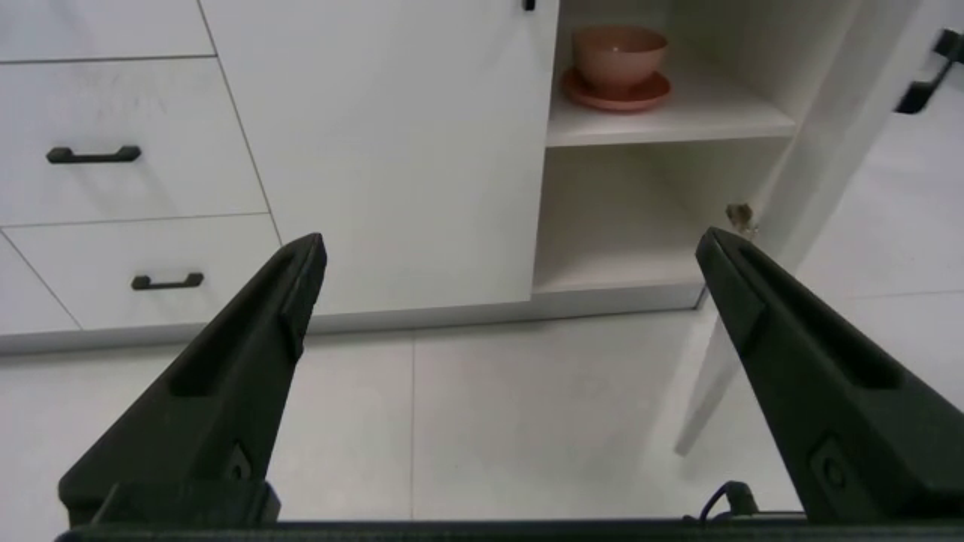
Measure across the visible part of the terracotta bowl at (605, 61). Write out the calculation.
Physical span: about 12.8 cm
Endpoints: (574, 61), (661, 61)
Span in the image = 661 - 574 = 87 px
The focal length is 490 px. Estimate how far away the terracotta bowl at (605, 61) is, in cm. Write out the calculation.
Depth = focal length * physical span / span in the image = 490 * 12.8 / 87 = 72.1 cm
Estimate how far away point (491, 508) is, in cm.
70.2
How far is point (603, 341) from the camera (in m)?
0.907
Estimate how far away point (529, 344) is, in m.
0.902
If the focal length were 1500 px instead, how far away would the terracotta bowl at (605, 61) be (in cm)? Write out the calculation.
Depth = focal length * physical span / span in the image = 1500 * 12.8 / 87 = 220.7 cm
